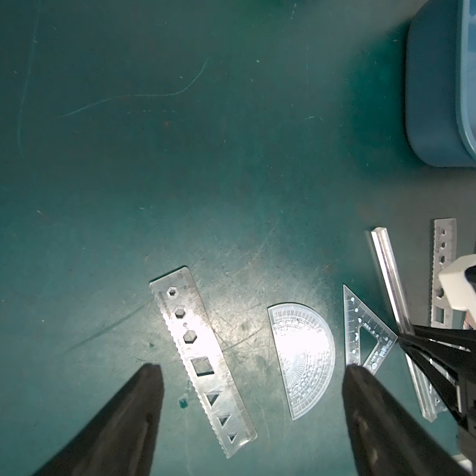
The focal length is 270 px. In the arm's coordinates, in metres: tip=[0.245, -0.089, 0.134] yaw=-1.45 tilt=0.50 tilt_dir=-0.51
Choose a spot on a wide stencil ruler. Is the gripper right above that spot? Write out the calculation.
Wide stencil ruler: pixel (177, 294)
Spot straight below the gripper: (206, 287)
Gap right in the image ≈ -0.024 m
Gap up in the image ≈ -0.004 m
Image right, in the arm's axes = (cos(yaw), sin(yaw)) = (cos(-1.45), sin(-1.45)) = (0.121, -0.993)
Image up, in the arm's axes = (-sin(yaw), cos(yaw)) = (0.993, 0.121)
Move = gap right · image right + gap up · image up = -0.024 · (0.121, -0.993) + (-0.004) · (0.993, 0.121) = (-0.007, 0.023) m
Target = tip + move = (0.245, -0.089) + (-0.007, 0.023) = (0.238, -0.066) m
Length of the move = √((-0.007)² + 0.023²) = 0.024 m
Lined up (within 0.02 m)? 0.024 ≥ 0.02, so no
